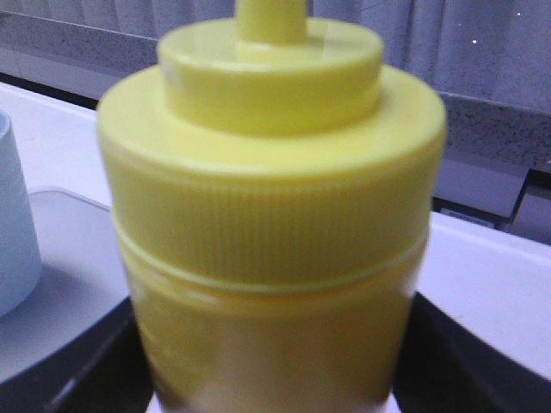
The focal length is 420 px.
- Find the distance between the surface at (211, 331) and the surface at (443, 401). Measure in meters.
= 0.036
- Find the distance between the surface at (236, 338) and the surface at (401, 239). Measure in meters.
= 0.031
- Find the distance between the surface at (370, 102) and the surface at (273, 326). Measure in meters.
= 0.038
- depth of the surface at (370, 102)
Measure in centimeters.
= 6.7
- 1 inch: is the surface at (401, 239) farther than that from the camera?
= Yes
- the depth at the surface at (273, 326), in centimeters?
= 6.6
